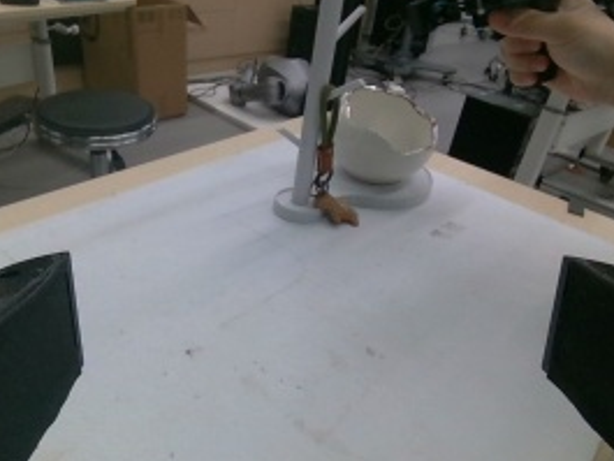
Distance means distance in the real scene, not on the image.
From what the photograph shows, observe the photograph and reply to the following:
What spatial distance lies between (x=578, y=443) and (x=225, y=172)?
47.2 cm

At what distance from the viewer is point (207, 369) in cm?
37.5

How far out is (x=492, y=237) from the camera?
2.006 feet

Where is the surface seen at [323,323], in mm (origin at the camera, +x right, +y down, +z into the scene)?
(13, 81, 439)

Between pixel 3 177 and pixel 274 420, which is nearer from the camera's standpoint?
pixel 274 420

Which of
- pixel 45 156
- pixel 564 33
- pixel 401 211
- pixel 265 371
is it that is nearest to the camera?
pixel 265 371

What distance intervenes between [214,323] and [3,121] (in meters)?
2.10

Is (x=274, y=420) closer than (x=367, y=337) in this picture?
Yes

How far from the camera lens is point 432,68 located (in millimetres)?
3819

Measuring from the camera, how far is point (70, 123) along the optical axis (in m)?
1.19

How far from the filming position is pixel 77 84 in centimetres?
250.3

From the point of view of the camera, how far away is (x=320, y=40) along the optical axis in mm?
487

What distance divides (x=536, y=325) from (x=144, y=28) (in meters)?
2.22

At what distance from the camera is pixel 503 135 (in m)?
2.26

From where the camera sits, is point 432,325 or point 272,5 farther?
point 272,5

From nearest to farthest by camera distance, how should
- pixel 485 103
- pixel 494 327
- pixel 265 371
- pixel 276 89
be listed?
pixel 265 371, pixel 494 327, pixel 485 103, pixel 276 89

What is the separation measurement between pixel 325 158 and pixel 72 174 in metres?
1.65

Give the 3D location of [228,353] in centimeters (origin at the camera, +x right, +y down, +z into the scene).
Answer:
(-6.3, 9.7, 39.2)

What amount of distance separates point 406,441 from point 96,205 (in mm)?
403

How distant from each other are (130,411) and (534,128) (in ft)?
7.05

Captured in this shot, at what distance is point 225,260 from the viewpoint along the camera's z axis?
0.50 meters

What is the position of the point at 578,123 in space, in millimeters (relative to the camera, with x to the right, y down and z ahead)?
(1148, -452, 2261)

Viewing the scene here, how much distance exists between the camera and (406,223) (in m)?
0.61
